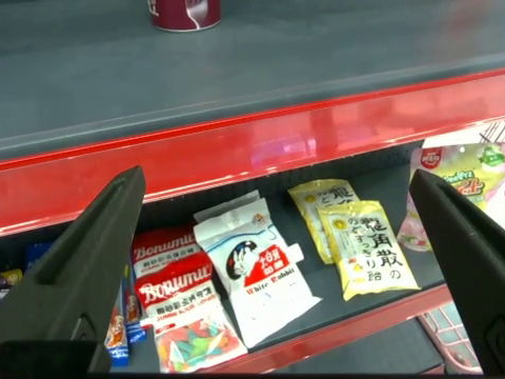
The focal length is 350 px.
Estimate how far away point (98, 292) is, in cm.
9.1
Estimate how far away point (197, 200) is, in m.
0.679
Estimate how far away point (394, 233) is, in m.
0.658
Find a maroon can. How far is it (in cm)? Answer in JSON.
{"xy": [199, 17], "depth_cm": 30.7}
